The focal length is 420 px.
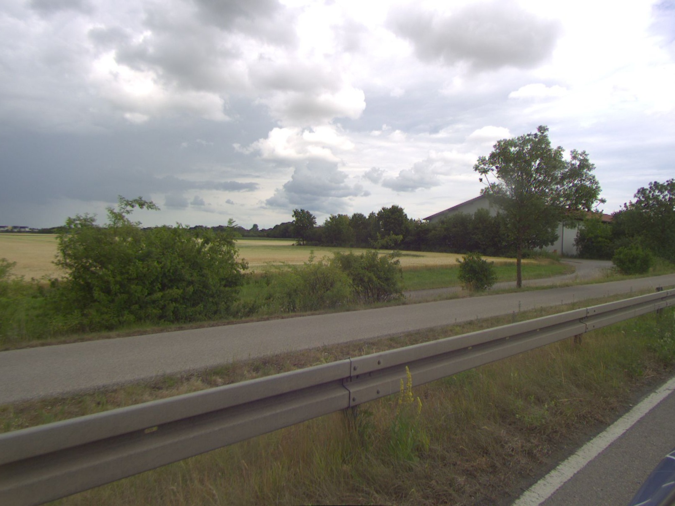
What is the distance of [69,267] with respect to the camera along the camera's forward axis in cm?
838

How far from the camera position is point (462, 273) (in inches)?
675

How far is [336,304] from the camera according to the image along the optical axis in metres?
11.9

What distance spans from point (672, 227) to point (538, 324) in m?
41.6

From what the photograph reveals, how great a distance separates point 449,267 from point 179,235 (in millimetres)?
27778

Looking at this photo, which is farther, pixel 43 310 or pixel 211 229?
pixel 211 229

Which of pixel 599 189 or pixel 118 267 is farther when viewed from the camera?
pixel 599 189

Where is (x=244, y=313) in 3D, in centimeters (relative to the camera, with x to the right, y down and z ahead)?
(-215, 135, 976)

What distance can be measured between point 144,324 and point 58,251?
7.42 feet

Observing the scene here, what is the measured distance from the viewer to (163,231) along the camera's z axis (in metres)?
9.23

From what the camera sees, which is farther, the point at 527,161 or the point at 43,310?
the point at 527,161

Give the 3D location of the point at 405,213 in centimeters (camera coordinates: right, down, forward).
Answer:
(1186, -652, 7218)

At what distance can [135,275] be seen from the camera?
824 cm

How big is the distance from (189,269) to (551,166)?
14.2 m

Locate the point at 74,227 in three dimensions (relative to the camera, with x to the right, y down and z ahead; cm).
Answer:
(-548, -51, 882)

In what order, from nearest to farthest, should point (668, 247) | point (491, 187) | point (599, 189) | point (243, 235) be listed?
1. point (243, 235)
2. point (599, 189)
3. point (491, 187)
4. point (668, 247)

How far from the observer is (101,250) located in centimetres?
812

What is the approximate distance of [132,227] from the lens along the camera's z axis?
8.90 m

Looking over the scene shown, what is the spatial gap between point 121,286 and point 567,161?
58.5 feet

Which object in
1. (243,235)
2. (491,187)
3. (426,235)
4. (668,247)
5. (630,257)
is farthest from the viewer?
(426,235)

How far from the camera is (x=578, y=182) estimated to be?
17.4 m

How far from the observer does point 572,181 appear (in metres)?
17.3

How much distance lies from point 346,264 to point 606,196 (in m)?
11.1
